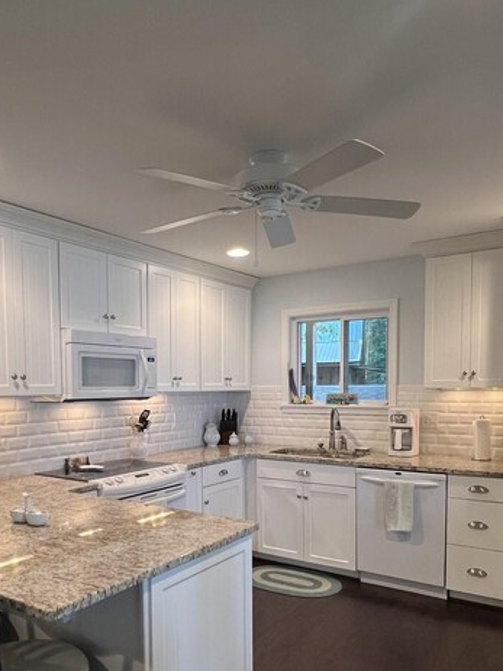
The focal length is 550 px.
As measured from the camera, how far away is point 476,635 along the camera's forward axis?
3.14 metres

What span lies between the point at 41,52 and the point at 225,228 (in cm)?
195

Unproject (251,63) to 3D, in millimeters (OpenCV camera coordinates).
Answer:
(-10, -810, 1868)

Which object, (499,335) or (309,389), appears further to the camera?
(309,389)

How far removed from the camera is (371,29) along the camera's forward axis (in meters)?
1.73

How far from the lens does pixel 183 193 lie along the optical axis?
118 inches

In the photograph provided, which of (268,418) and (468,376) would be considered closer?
(468,376)

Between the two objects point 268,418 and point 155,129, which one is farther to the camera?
point 268,418

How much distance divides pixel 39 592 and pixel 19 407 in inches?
86.9

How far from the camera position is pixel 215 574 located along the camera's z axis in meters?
1.92

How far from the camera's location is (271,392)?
5.24 m

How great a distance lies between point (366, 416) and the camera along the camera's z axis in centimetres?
472

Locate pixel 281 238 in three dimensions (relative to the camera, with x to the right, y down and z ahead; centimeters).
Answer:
(14, -44, 277)

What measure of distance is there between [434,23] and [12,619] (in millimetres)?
2417

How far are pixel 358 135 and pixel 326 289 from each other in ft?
8.88

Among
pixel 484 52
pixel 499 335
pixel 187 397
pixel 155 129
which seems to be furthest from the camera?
pixel 187 397

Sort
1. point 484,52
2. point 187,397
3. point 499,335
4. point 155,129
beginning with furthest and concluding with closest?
point 187,397 > point 499,335 > point 155,129 > point 484,52

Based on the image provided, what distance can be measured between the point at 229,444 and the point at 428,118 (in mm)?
3477

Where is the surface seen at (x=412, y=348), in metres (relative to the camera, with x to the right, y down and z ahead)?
(1.29, 0.15, 4.62)

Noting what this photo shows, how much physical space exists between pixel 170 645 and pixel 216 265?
11.5ft

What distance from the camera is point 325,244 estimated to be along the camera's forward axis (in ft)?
13.6

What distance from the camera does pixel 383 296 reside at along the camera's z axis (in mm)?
4766

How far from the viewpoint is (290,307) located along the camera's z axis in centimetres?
522
